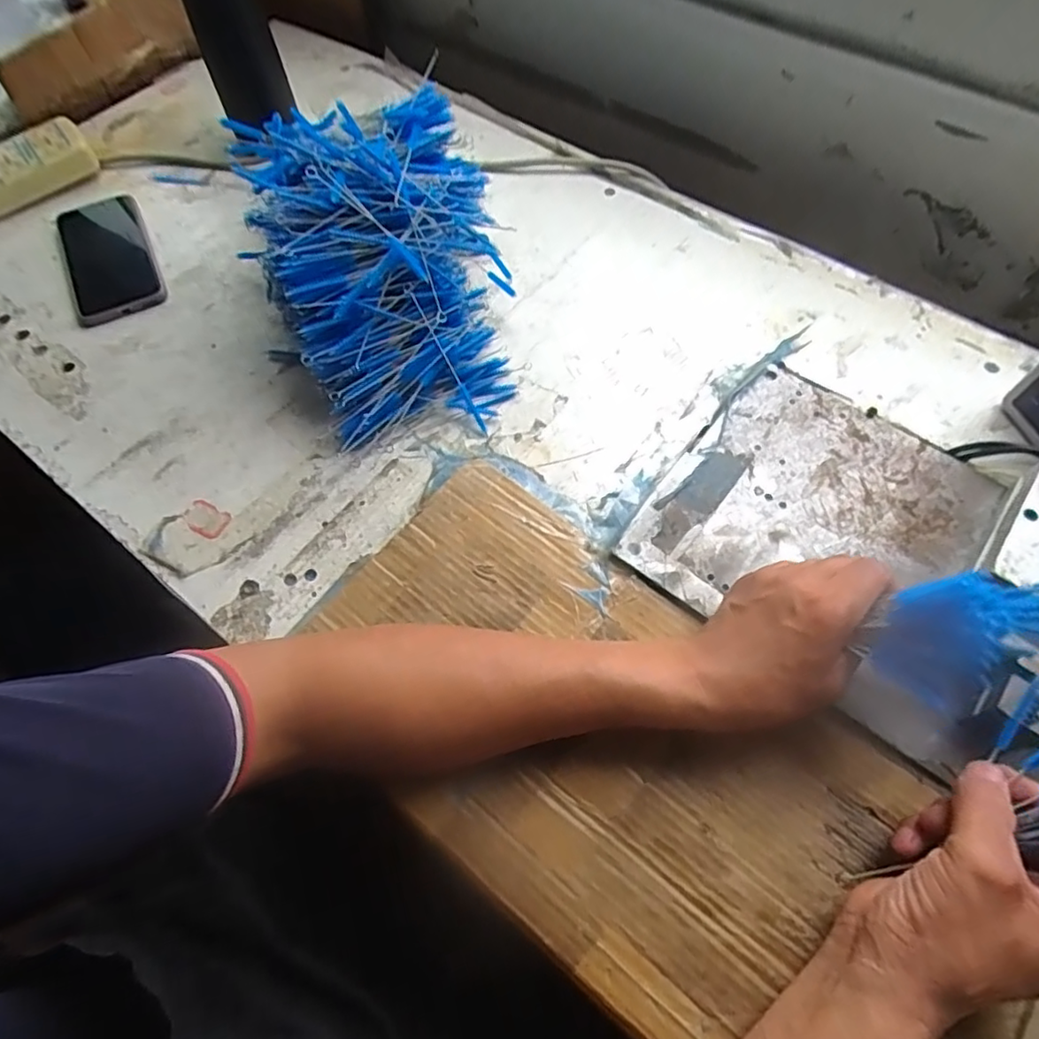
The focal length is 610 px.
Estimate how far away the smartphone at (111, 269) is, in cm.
57.8
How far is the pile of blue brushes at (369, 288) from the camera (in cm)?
48.7
